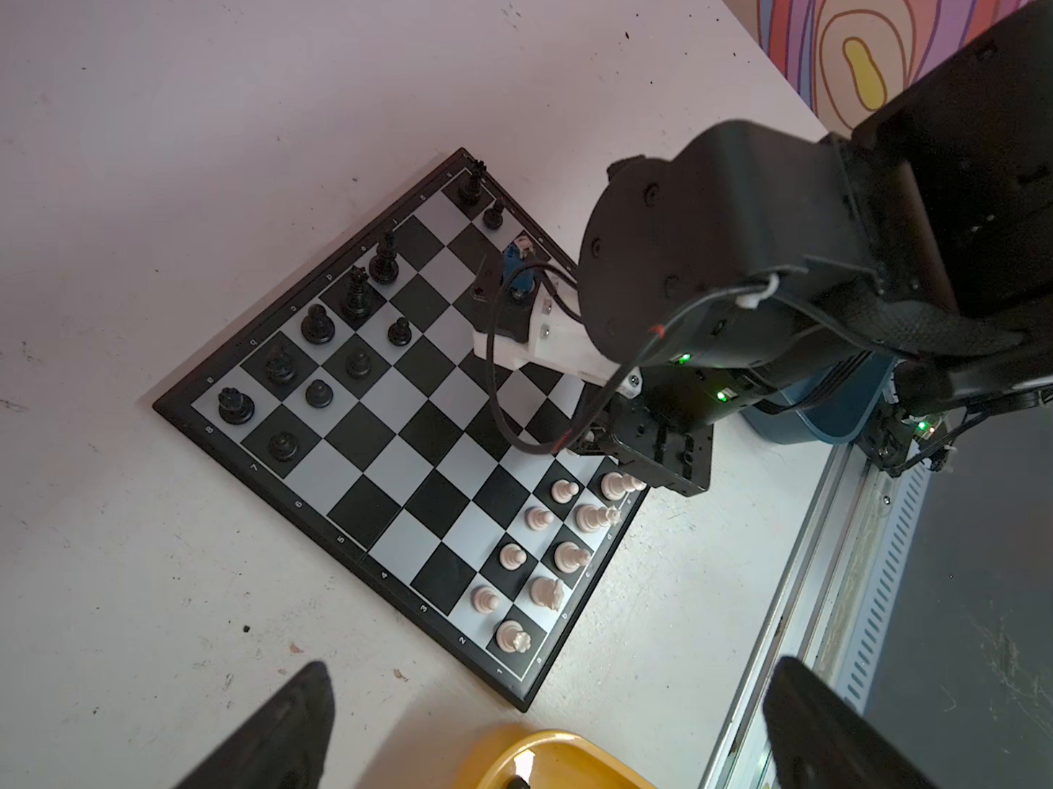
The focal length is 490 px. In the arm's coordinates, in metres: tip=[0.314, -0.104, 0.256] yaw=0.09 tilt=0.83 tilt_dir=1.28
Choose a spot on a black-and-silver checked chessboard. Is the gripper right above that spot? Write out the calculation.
Black-and-silver checked chessboard: pixel (406, 486)
Spot straight below the gripper: (401, 611)
Error right in the image ≈ -0.003 m
Error up in the image ≈ 0.072 m
Image right, in the arm's axes = (cos(yaw), sin(yaw)) = (cos(0.09), sin(0.09)) = (0.996, 0.090)
Image up, in the arm's axes = (-sin(yaw), cos(yaw)) = (-0.090, 0.996)
Move = error right * image right + error up * image up = -0.003 * (0.996, 0.090) + 0.072 * (-0.090, 0.996) = (-0.009, 0.071) m
Target = tip + move = (0.314, -0.104) + (-0.009, 0.071) = (0.305, -0.033) m
Length of the move = sqrt((-0.009)^2 + 0.071^2) = 0.072 m
Lined up (within 0.02 m)? 0.072 >= 0.02, so no
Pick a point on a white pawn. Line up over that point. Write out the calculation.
White pawn: pixel (512, 555)
Spot straight below the gripper: (401, 611)
Error right in the image ≈ 0.067 m
Error up in the image ≈ 0.031 m
Image right, in the arm's axes = (cos(yaw), sin(yaw)) = (cos(0.09), sin(0.09)) = (0.996, 0.090)
Image up, in the arm's axes = (-sin(yaw), cos(yaw)) = (-0.090, 0.996)
Move = error right * image right + error up * image up = 0.067 * (0.996, 0.090) + 0.031 * (-0.090, 0.996) = (0.064, 0.037) m
Target = tip + move = (0.314, -0.104) + (0.064, 0.037) = (0.378, -0.067) m
Length of the move = sqrt(0.064^2 + 0.037^2) = 0.074 m
Already lined up (within 0.02 m)? 0.074 >= 0.02, so no
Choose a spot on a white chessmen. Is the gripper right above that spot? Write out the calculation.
White chessmen: pixel (512, 638)
Spot straight below the gripper: (401, 611)
Error right in the image ≈ 0.066 m
Error up in the image ≈ -0.017 m
Image right, in the arm's axes = (cos(yaw), sin(yaw)) = (cos(0.09), sin(0.09)) = (0.996, 0.090)
Image up, in the arm's axes = (-sin(yaw), cos(yaw)) = (-0.090, 0.996)
Move = error right * image right + error up * image up = 0.066 * (0.996, 0.090) + (-0.017) * (-0.090, 0.996) = (0.067, -0.011) m
Target = tip + move = (0.314, -0.104) + (0.067, -0.011) = (0.381, -0.115) m
Length of the move = sqrt(0.067^2 + (-0.011)^2) = 0.068 m
Lined up (within 0.02 m)? 0.068 >= 0.02, so no
